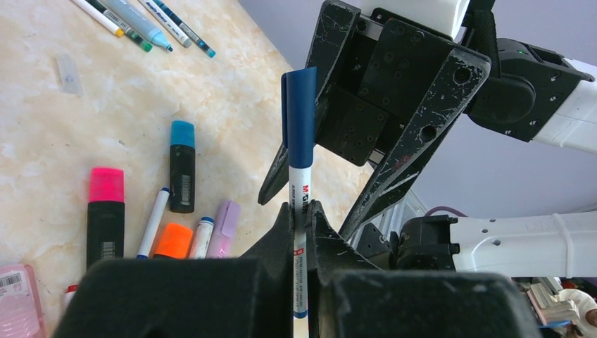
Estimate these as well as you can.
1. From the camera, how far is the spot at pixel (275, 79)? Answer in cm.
54.3 cm
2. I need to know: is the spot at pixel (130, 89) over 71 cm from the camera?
no
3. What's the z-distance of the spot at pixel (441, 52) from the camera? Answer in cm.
16.5 cm
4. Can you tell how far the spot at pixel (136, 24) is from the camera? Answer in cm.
36.9 cm
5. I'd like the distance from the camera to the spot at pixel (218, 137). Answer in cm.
39.4 cm
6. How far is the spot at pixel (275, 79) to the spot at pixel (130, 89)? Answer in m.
0.261 m
